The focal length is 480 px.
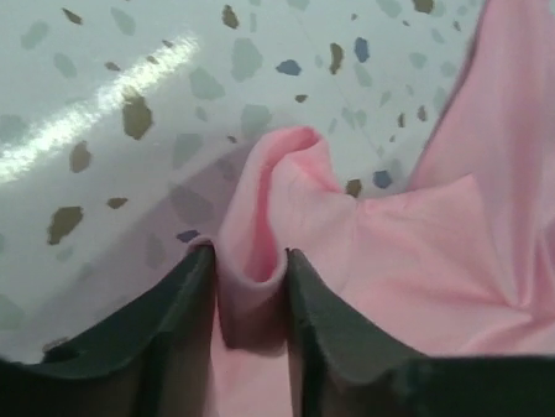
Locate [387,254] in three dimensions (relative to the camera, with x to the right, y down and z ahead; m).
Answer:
(0.066, 0.027, 0.291)

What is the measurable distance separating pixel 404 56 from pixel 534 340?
231 mm

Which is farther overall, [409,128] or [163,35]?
[409,128]

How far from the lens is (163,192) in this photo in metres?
0.23

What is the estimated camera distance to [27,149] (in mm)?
198

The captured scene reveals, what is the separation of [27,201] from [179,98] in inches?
3.25

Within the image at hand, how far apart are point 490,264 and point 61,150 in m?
0.28

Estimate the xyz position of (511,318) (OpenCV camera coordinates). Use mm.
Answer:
(167, 78, 348)

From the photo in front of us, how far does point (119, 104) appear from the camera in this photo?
0.711ft

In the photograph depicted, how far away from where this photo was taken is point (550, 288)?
36.9cm

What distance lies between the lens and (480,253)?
0.33 meters

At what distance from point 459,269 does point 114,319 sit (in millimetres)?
281

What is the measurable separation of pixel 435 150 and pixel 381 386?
30.5 cm

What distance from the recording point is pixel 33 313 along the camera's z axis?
0.20 meters

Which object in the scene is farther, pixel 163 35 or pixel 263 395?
pixel 263 395

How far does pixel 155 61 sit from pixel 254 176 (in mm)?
76

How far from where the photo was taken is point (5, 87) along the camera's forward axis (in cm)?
19.3

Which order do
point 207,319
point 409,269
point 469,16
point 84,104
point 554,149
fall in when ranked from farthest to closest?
point 554,149
point 469,16
point 409,269
point 84,104
point 207,319

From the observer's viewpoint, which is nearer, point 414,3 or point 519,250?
point 414,3

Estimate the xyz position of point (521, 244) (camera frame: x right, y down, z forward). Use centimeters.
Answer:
(18.3, 2.7, 36.3)

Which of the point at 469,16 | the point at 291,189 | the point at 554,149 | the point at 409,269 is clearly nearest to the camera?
the point at 291,189

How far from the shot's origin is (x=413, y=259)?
0.993ft

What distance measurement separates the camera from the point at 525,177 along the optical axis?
371 millimetres
